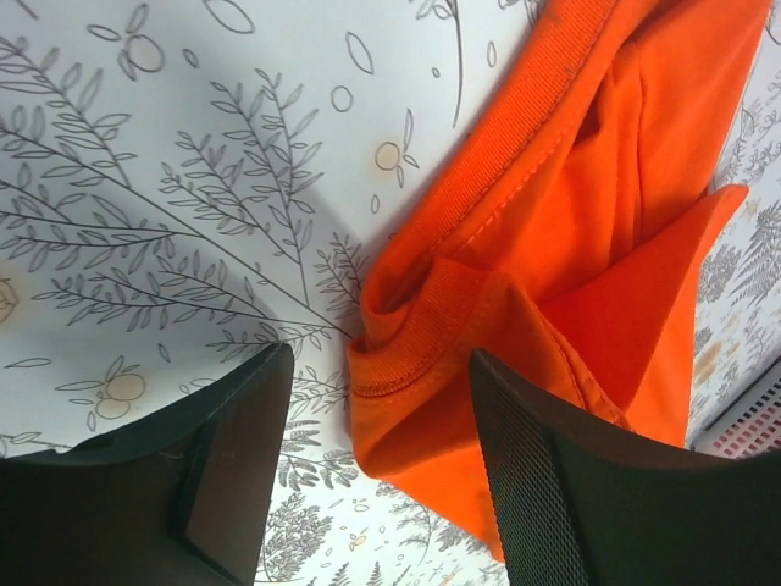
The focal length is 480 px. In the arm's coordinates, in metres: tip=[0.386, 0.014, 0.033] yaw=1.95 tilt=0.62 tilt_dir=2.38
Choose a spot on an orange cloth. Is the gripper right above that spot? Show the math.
Orange cloth: at (554, 249)
Where the gripper would land: (375, 353)
Error right in the picture ~ 0.090 m
Error up in the picture ~ 0.006 m
Picture right, in the arm's axes = (cos(yaw), sin(yaw)) = (cos(1.95), sin(1.95)) = (-0.370, 0.929)
Picture up, in the arm's axes = (-sin(yaw), cos(yaw)) = (-0.929, -0.370)
Move = error right * picture right + error up * picture up = 0.090 * (-0.370, 0.929) + 0.006 * (-0.929, -0.370) = (-0.039, 0.081) m
Goal = tip + move = (0.386, 0.014) + (-0.039, 0.081) = (0.347, 0.095) m
Length of the move = sqrt((-0.039)**2 + 0.081**2) = 0.090 m
Lined up (within 0.02 m)? 0.090 >= 0.02, so no
